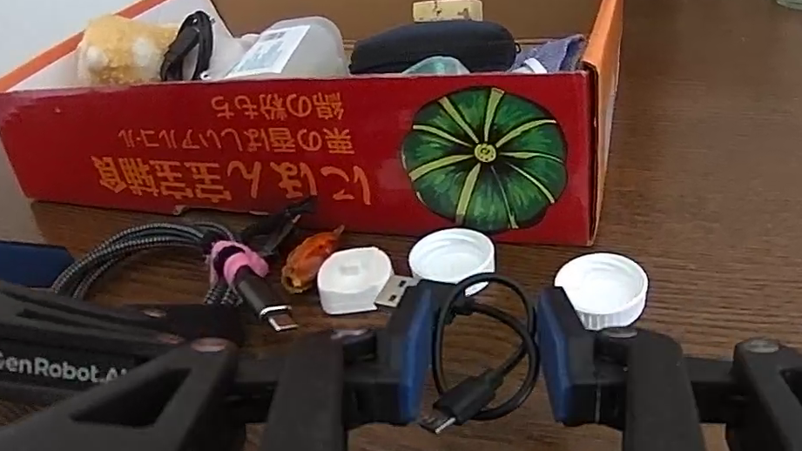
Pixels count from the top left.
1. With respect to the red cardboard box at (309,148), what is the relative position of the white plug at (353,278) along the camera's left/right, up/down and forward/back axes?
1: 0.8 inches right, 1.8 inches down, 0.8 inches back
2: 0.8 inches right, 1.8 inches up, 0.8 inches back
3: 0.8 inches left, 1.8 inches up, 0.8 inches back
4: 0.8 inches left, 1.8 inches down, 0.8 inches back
1: 0.8 inches right, 1.8 inches down, 0.8 inches back
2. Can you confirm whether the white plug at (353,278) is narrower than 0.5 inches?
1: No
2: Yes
1: No
